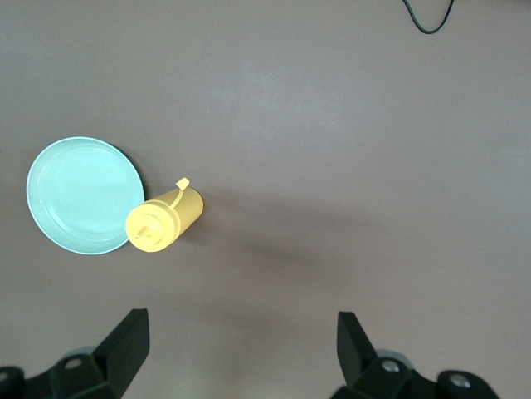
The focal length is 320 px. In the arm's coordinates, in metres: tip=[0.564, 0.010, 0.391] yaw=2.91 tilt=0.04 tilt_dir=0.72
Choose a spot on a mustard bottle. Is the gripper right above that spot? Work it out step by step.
Mustard bottle: pixel (163, 218)
Going straight down, the gripper lands at: (264, 202)
Offset right in the image ≈ -0.120 m
Offset up in the image ≈ 0.006 m, ignoring height (the point only appears below the landing spot because of the viewpoint)
Image right, in the arm's axes = (cos(yaw), sin(yaw)) = (cos(2.91), sin(2.91)) = (-0.973, 0.230)
Image up, in the arm's axes = (-sin(yaw), cos(yaw)) = (-0.230, -0.973)
Move = offset right × image right + offset up × image up = -0.120 × (-0.973, 0.230) + 0.006 × (-0.230, -0.973) = (0.115, -0.033) m
Target = tip + move = (0.564, 0.010) + (0.115, -0.033) = (0.679, -0.023) m
Length of the move = √(0.115² + (-0.033)²) = 0.120 m
Lined up (within 0.02 m)? 0.120 ≥ 0.02, so no
